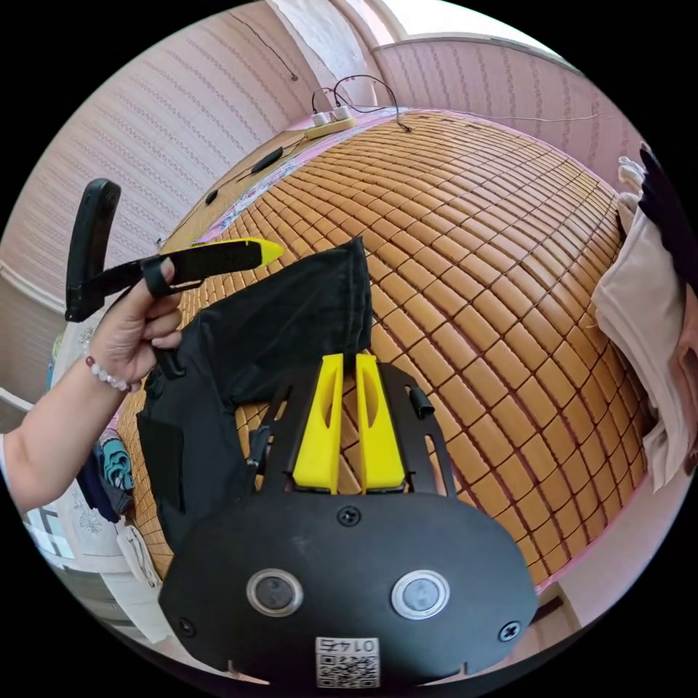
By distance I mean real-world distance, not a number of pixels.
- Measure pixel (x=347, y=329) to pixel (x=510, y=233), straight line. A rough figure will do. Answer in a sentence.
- The actual distance between pixel (x=347, y=329) and pixel (x=510, y=233) is close to 21 centimeters.
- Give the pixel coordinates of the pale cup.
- This photo doesn't show any pale cup.
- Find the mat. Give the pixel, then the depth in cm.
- (x=494, y=240), 17 centimeters
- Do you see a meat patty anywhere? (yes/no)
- no
